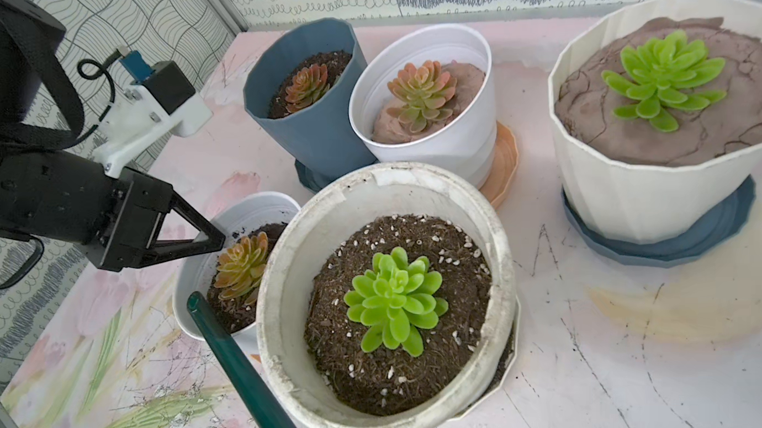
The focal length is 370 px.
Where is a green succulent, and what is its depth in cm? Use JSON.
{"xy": [392, 300], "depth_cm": 22.3}
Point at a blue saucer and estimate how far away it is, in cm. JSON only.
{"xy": [719, 224], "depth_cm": 28.5}
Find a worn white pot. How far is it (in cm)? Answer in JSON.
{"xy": [399, 187], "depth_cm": 25.1}
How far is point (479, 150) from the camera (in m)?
0.322
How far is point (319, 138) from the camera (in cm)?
38.1
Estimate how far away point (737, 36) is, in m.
0.241
